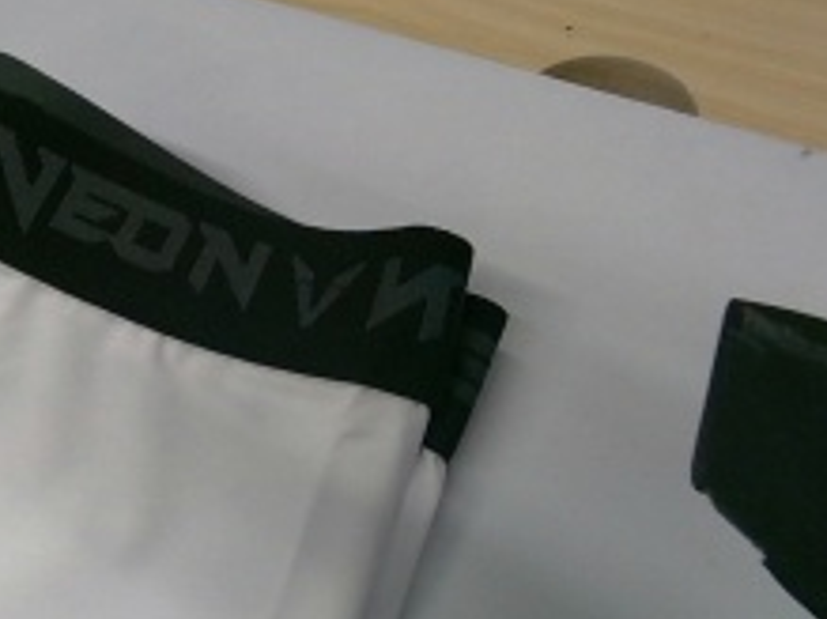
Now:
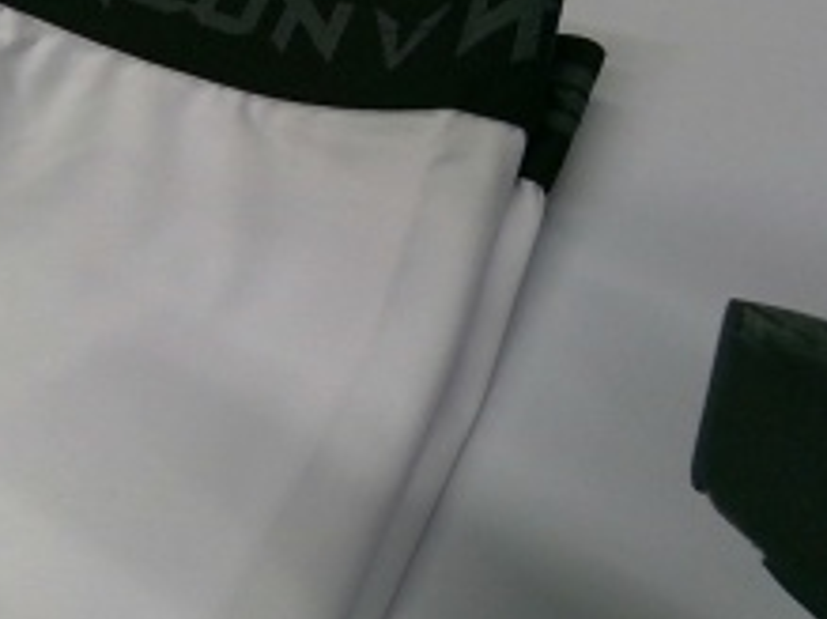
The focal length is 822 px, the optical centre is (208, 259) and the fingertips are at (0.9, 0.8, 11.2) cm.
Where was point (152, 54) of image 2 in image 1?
[69, 286]
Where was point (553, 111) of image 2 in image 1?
[457, 378]
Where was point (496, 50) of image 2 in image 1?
[404, 327]
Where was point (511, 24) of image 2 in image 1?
[420, 302]
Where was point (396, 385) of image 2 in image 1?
out of view
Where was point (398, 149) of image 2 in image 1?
[308, 414]
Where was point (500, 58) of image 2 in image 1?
[408, 336]
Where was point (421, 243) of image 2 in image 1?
[326, 513]
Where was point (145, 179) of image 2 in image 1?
[57, 409]
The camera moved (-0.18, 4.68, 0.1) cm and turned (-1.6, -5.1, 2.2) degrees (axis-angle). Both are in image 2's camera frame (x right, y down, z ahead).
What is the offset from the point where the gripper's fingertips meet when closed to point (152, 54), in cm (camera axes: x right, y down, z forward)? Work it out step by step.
In image 1: (69, 286)
Lens distortion: small
Without the rotation = (69, 286) rotated by (1.6, 5.1, -2.2) degrees = (144, 267)
Parallax in y = 267 - 54 = 213 px
Pixels from centre = 267 - 259 = 8 px
Depth = (focal length * move down - pixels from centre * move ahead) / parallax = (822 * 4.68 - 8 * 0.1) / 213 = (3846.96 - 0.8) / 213 = 3846.16 / 213 = 18.1 cm
Right of the camera = (x - centre x) * depth / focal length = (152 - 208) * 18.1 / 822 = -1.2 cm
Down from the camera = (y - centre y) * depth / focal length = (54 - 259) * 18.1 / 822 = -4.5 cm
Offset = (right, down, depth) - fingertips = (-1.2, -4.5, 18.1) - (0.9, 0.8, 11.2) = (-2.1, -5.3, 6.9) cm
If I closed now, would that point be between the fingertips? no
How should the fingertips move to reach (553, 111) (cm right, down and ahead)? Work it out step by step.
In image 1: (457, 378)
Lens distortion: small
Without the rotation = (457, 378) rotated by (1.6, 5.1, -2.2) degrees = (542, 347)
Parallax in y = 347 - 111 = 236 px
Pixels from centre = 347 - 259 = 88 px
Depth = (focal length * move down - pixels from centre * move ahead) / parallax = (822 * 4.68 - 88 * 0.1) / 236 = (3846.96 - 8.8) / 236 = 3838.16 / 236 = 16.3 cm
Right of the camera = (x - centre x) * depth / focal length = (553 - 208) * 16.3 / 822 = 6.8 cm
Down from the camera = (y - centre y) * depth / focal length = (111 - 259) * 16.3 / 822 = -2.9 cm
Offset = (right, down, depth) - fingertips = (6.8, -2.9, 16.3) - (0.9, 0.8, 11.2) = (5.9, -3.7, 5.1) cm
If I closed now, would that point be between the fingertips? no
